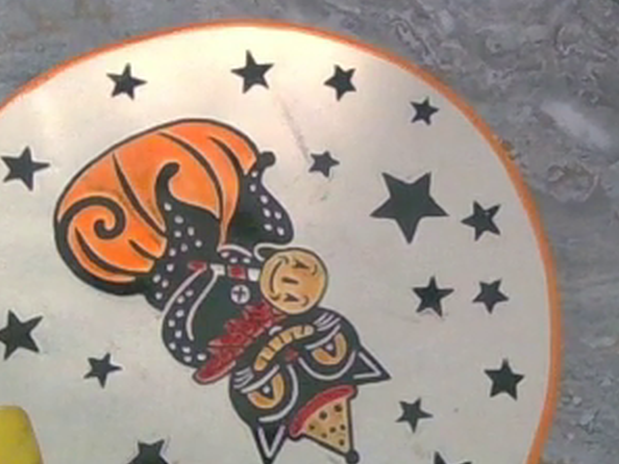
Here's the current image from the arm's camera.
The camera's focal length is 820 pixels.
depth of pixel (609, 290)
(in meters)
Looks like 0.318 meters.

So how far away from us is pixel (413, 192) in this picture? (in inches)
The camera is 12.0 inches from pixel (413, 192).

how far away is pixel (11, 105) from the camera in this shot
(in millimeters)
I'd estimate 289 millimeters.

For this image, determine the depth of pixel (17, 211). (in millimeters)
Maybe 290 millimeters.

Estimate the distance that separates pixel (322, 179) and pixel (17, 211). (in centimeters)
Straight line: 10.3 centimeters.

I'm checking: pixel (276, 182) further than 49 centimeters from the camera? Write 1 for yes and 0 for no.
0

